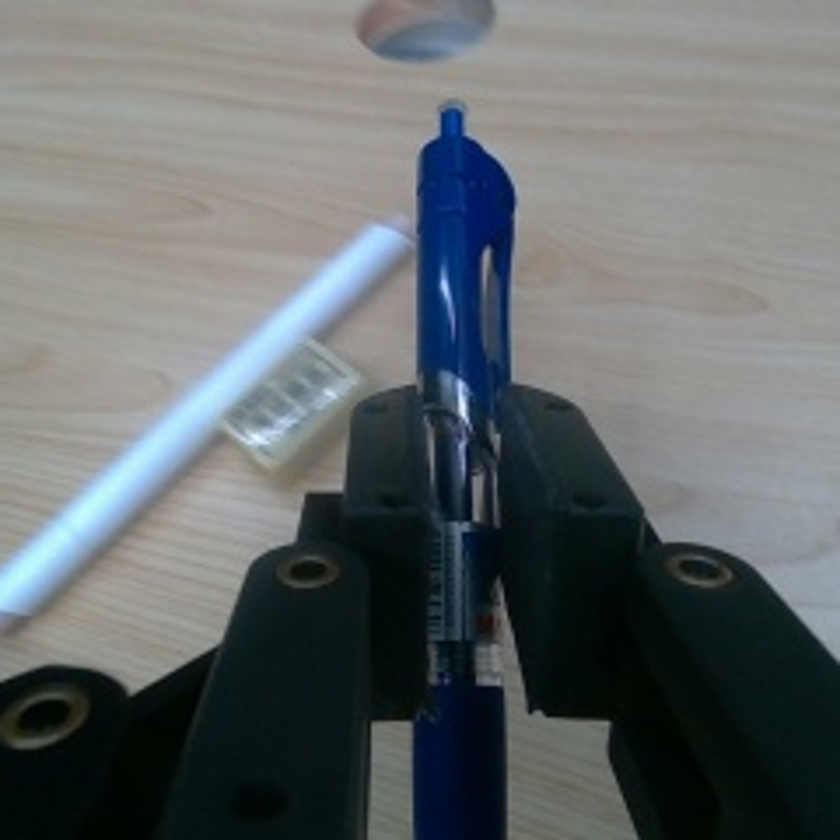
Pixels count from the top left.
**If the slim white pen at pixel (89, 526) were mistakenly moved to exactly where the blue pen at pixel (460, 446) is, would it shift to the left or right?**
Right

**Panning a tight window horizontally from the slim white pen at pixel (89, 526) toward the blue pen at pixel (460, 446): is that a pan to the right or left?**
Right

